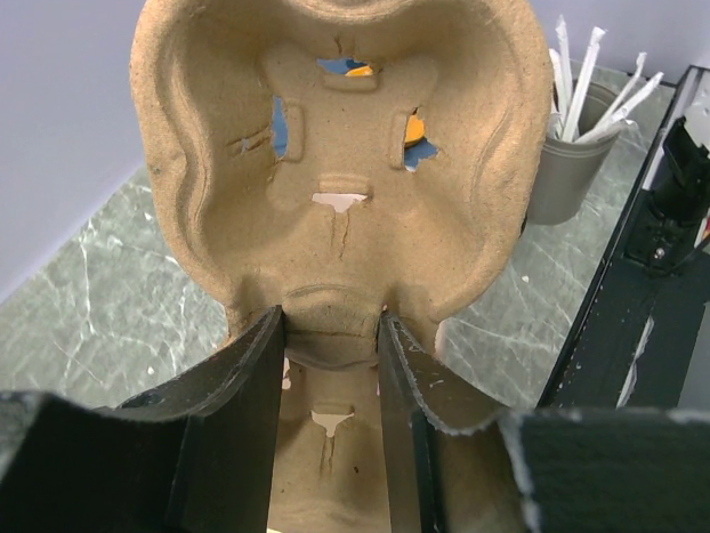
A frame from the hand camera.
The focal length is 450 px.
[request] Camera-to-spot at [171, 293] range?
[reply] That's 629 mm.
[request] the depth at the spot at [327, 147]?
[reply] I'd say 155 mm.
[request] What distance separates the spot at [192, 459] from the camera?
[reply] I'd say 59 mm.
